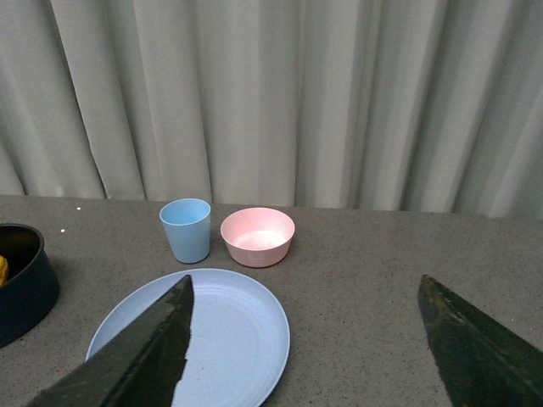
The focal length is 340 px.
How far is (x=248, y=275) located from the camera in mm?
518

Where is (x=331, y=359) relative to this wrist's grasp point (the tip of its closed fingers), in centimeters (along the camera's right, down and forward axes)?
(6.1, 15.4, 29.1)

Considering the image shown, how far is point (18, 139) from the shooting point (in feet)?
2.232

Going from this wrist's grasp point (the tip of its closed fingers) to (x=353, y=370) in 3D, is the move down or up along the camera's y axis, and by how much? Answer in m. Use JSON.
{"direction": "down", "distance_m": 0.161}

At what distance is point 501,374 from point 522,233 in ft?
2.233

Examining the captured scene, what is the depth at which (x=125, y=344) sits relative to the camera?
0.070 metres

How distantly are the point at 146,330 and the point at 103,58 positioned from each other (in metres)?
0.624

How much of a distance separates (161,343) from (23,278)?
0.429 metres

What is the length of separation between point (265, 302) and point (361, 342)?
0.418 ft

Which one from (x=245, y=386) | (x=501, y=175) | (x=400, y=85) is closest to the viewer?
(x=245, y=386)

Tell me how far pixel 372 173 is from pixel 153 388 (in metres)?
0.658

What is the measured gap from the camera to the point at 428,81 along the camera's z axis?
574mm

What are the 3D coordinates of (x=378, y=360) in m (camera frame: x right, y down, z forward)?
(0.124, 0.177, 0.388)

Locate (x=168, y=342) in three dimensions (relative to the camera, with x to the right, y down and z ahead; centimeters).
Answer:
(-2.5, 3.2, 8.0)

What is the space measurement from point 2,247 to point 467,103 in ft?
2.551

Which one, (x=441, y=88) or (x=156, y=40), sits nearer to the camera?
(x=156, y=40)

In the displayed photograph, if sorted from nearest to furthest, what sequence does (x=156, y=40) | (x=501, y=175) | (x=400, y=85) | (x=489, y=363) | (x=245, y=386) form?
1. (x=489, y=363)
2. (x=245, y=386)
3. (x=156, y=40)
4. (x=400, y=85)
5. (x=501, y=175)

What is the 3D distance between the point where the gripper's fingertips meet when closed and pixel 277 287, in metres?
0.405

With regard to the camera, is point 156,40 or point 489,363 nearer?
point 489,363

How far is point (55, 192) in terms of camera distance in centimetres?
73.9

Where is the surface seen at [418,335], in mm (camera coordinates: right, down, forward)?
(183, 159, 418)

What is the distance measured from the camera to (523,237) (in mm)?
599

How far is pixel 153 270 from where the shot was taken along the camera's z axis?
1.738 feet

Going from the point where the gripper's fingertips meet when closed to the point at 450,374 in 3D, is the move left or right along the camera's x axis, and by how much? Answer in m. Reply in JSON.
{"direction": "right", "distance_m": 0.037}

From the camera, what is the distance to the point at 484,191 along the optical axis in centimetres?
66.9

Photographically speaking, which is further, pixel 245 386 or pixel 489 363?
pixel 245 386

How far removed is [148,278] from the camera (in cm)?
51.3
